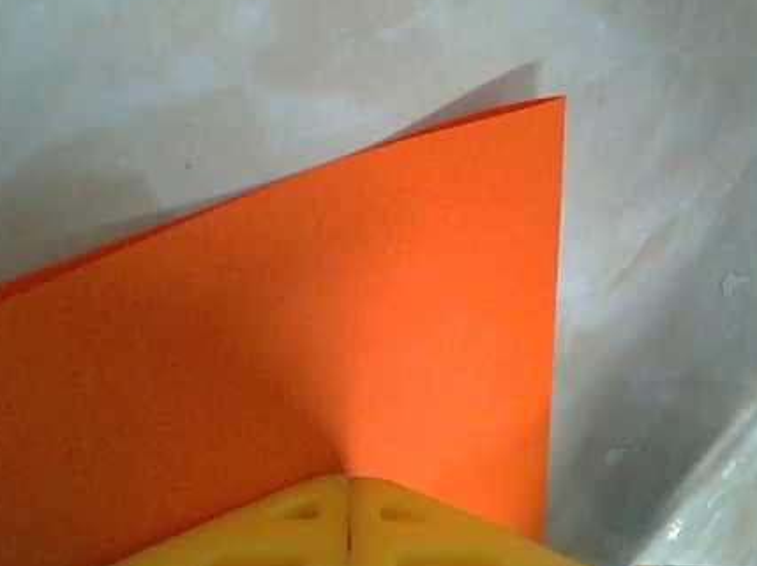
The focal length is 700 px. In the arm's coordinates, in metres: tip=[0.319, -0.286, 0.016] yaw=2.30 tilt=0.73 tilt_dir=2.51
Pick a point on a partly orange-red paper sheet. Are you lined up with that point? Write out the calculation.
Partly orange-red paper sheet: at (348, 316)
Going straight down, the gripper lands at: (345, 510)
Offset right in the image ≈ -0.001 m
Offset up in the image ≈ 0.029 m
Image right, in the arm's axes = (cos(yaw), sin(yaw)) = (cos(2.30), sin(2.30)) = (-0.666, 0.746)
Image up, in the arm's axes = (-sin(yaw), cos(yaw)) = (-0.746, -0.666)
Move = offset right × image right + offset up × image up = -0.001 × (-0.666, 0.746) + 0.029 × (-0.746, -0.666) = (-0.021, -0.020) m
Target = tip + move = (0.319, -0.286) + (-0.021, -0.020) = (0.298, -0.306) m
Distance to move = √((-0.021)² + (-0.020)²) = 0.029 m
Lined up (within 0.02 m)? 0.029 ≥ 0.02, so no
